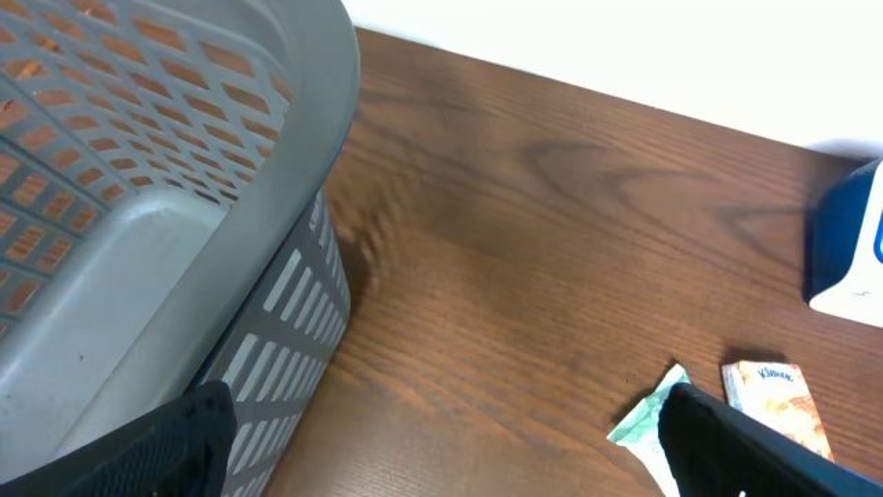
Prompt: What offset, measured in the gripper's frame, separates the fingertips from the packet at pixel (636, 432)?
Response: Right: 15.4 cm / down: 21.4 cm / forward: 18.3 cm

